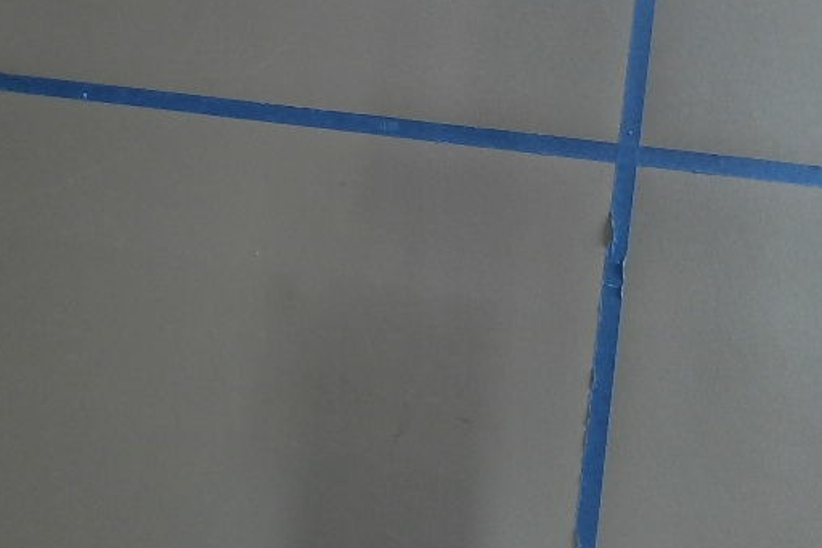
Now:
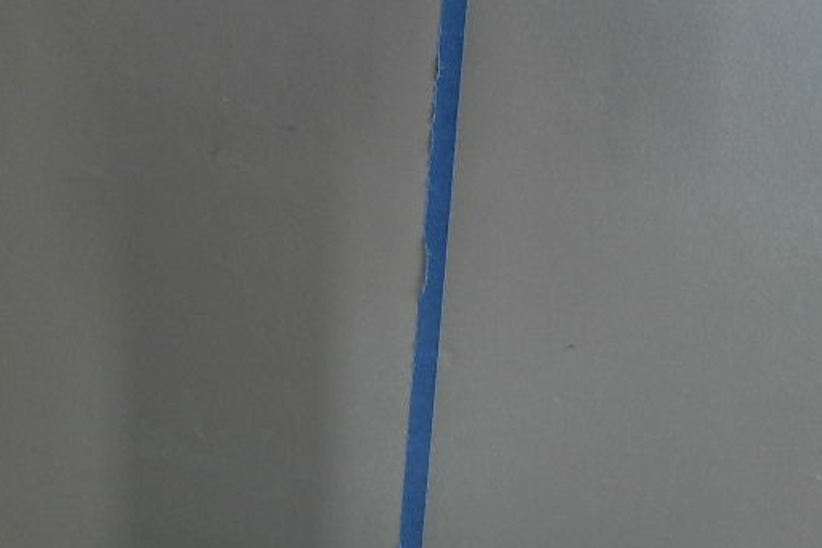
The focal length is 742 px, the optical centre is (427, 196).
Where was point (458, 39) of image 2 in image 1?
[611, 355]
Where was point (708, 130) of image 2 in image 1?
out of view
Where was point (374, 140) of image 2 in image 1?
[536, 437]
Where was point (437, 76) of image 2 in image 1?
[592, 385]
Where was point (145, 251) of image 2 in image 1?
[329, 519]
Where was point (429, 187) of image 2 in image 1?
[582, 483]
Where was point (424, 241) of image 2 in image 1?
[575, 533]
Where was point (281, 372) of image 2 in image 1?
out of view
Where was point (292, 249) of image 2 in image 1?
[457, 530]
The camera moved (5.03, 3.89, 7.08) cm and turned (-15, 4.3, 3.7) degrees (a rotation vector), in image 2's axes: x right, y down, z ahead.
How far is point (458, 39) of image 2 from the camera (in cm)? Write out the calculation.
Same point in image 1: (611, 355)
Lens distortion: small
Without the rotation = (611, 355) rotated by (15, -4.3, -3.7) degrees = (553, 148)
Parallax in y = 148 - 39 = 109 px
Pixels from centre = 148 - 196 = -48 px
Depth = (focal length × move down - pixels from centre × move ahead) / parallax = (742 × 3.89 - (-48) × 7.08) / 109 = (2886.38 - (-339.84)) / 109 = 3226.22 / 109 = 29.6 cm
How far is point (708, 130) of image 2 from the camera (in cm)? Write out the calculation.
Same point in image 1: out of view, so can't triangulate
Depth ≈ 30.2 cm
